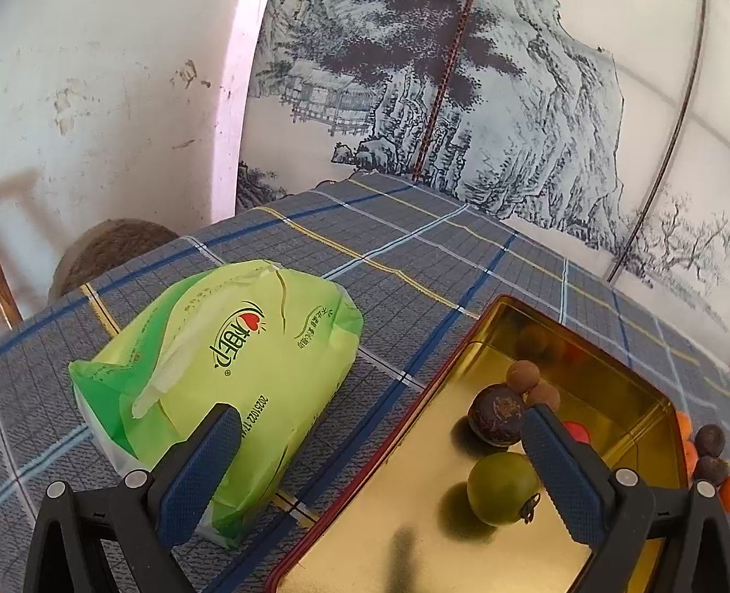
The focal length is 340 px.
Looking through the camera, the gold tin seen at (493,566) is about 4.4 inches away.
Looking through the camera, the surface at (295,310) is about 5.9 inches away.
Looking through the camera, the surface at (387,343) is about 9.0 inches away.
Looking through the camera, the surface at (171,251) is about 10.2 inches away.
